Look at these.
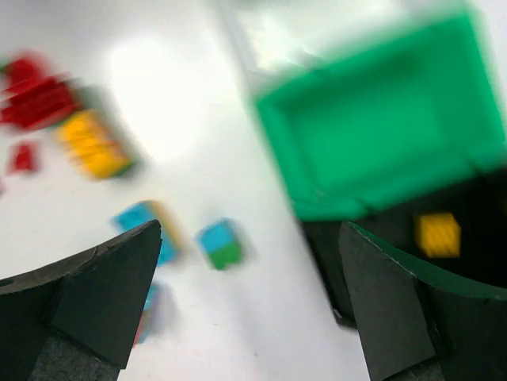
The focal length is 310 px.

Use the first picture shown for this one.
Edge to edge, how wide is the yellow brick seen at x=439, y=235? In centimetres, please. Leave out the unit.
4.5
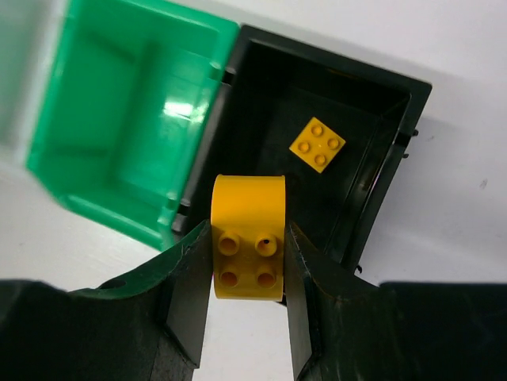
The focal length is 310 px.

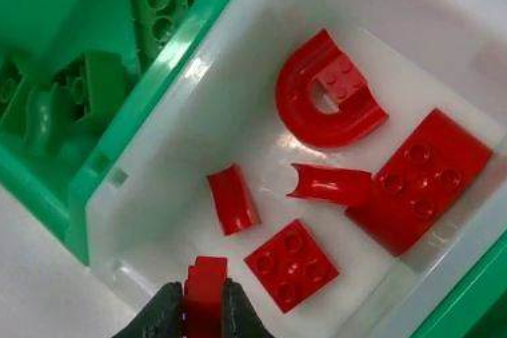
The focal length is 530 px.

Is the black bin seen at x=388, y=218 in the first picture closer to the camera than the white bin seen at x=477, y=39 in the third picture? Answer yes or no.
No
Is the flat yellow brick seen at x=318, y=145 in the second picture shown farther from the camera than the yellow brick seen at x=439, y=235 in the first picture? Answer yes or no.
No
